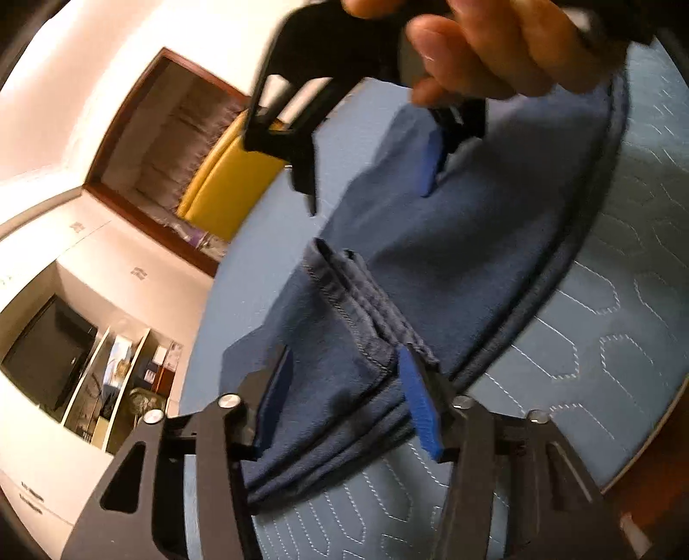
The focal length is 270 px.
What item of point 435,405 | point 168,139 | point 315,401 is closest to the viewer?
point 435,405

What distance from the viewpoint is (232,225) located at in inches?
63.27

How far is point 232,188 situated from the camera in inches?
57.41

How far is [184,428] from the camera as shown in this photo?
0.202 feet

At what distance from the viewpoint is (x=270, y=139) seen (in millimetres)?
114

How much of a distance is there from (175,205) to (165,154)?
2.743 ft

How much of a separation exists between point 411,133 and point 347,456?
0.304 m

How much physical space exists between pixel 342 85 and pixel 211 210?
1665 mm

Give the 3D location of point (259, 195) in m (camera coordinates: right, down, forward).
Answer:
(-0.560, -0.573, 1.564)

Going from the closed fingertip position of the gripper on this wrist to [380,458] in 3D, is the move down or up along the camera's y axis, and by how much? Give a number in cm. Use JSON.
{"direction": "down", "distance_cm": 5.3}

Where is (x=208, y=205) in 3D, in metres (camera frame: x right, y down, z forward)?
(-0.867, -0.500, 1.449)

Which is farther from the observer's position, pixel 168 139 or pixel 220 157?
pixel 168 139

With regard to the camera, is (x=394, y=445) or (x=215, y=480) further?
(x=394, y=445)

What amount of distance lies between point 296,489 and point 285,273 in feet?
0.931

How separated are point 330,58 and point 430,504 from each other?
0.203 m

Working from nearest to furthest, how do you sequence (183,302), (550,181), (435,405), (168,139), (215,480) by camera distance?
1. (215,480)
2. (435,405)
3. (550,181)
4. (183,302)
5. (168,139)

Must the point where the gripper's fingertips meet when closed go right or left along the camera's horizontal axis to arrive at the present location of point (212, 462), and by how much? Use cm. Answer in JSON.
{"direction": "left", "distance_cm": 3.3}

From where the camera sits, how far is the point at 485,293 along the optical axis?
4.40 inches

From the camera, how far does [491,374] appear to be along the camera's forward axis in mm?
97

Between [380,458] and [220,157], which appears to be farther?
[220,157]

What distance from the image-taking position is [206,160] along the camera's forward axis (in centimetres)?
133.8

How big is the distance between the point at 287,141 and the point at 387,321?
0.363ft

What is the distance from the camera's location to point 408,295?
15.0 centimetres

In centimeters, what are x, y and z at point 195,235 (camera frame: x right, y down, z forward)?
(-171.0, -55.6, 261.6)

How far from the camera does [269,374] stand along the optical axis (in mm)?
93

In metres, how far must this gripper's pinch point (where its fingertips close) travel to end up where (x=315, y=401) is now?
0.046

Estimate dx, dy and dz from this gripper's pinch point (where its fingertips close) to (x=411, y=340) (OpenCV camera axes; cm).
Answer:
(3.3, -0.6, 0.0)
